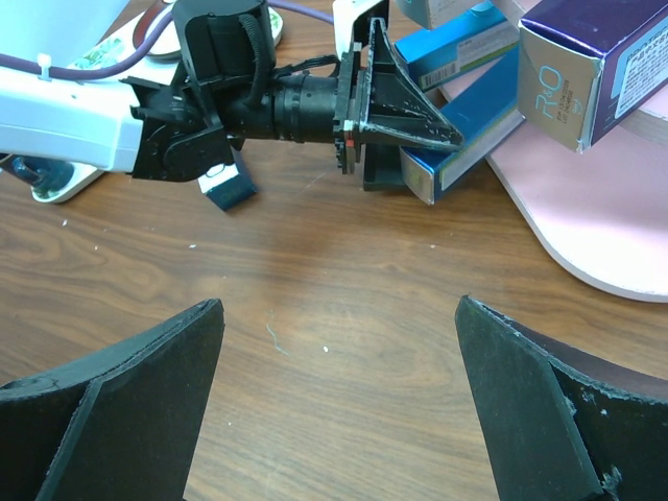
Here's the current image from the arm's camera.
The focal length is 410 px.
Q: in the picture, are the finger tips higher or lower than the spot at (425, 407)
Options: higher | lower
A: higher
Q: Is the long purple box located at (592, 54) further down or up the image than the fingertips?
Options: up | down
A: up
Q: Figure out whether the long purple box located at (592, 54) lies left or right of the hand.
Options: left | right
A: right
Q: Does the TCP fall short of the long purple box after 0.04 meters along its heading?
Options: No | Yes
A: Yes
